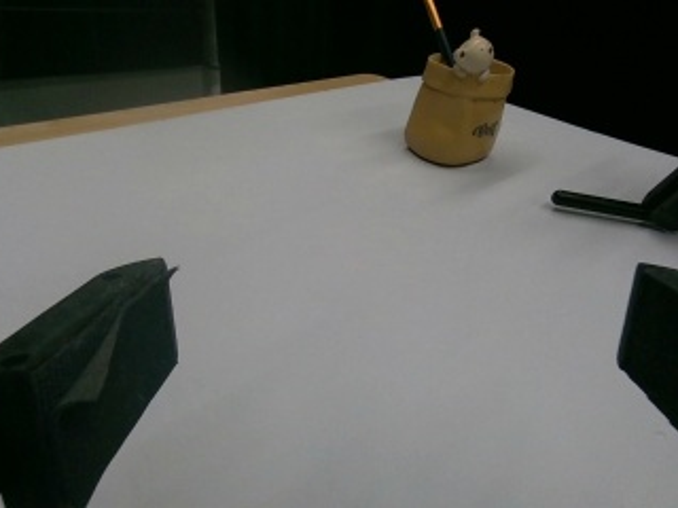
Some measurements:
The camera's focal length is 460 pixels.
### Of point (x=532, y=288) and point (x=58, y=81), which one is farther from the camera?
point (x=58, y=81)

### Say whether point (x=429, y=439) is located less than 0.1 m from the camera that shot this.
no

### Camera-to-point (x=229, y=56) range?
1.728 m

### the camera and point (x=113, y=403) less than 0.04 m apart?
no

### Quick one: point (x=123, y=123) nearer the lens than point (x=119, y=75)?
yes

